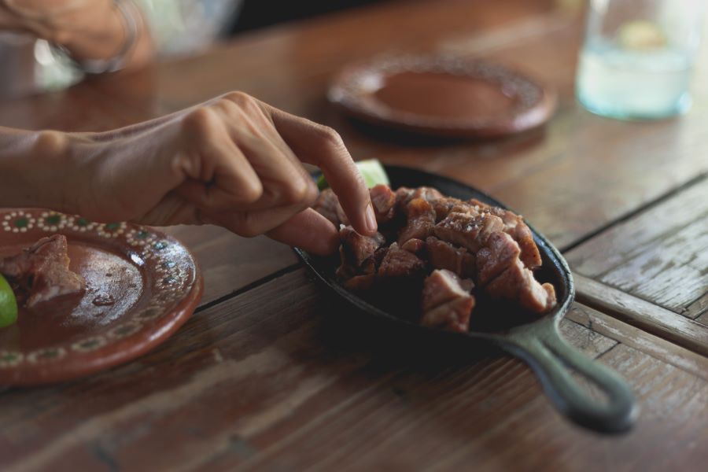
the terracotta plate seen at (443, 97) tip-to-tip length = 0.184 metres
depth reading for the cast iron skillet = 0.531 metres
